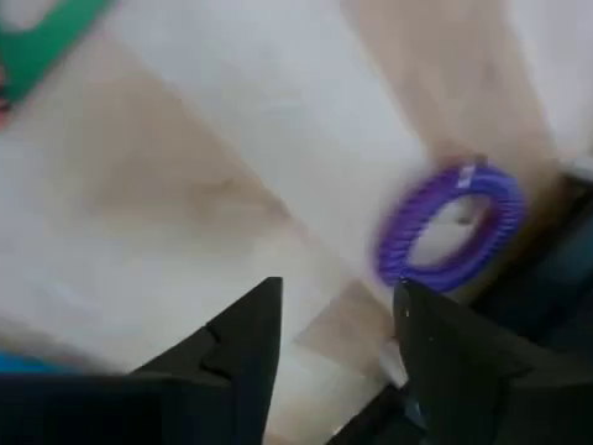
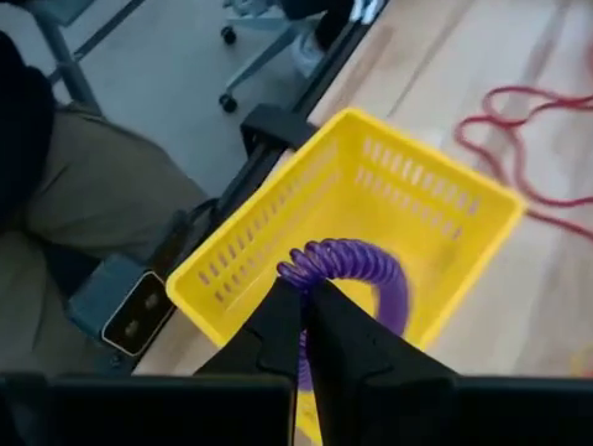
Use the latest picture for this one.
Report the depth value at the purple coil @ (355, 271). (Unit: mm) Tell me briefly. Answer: It's about 113 millimeters away.
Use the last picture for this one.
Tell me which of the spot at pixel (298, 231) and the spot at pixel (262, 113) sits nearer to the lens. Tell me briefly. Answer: The spot at pixel (298, 231), by the look of it.
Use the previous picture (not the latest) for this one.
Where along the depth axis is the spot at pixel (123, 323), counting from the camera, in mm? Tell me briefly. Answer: 111 millimeters or so.
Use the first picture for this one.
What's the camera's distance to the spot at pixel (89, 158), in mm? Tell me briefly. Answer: 91 millimeters from the camera.
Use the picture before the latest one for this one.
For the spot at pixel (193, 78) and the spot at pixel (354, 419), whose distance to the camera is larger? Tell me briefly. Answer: The spot at pixel (354, 419) is the more distant one.
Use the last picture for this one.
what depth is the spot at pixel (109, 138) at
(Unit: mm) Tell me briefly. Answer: Estimated at 584 millimeters.
